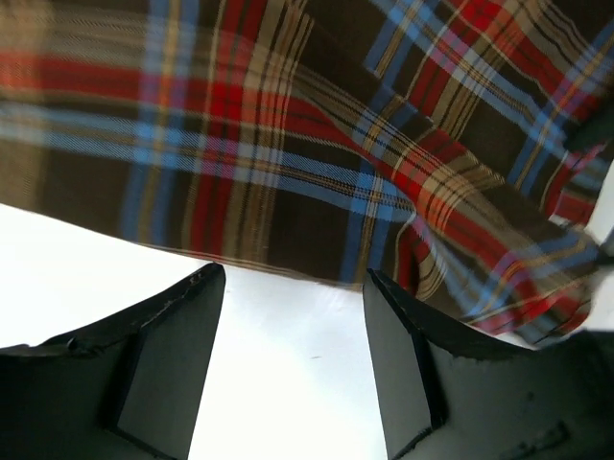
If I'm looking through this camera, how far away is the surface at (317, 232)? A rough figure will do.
Approximately 20 centimeters.
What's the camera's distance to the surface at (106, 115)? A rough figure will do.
18 centimeters or so.
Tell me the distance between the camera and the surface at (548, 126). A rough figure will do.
The camera is 24 centimeters from the surface at (548, 126).
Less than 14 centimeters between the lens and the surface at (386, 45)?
nope
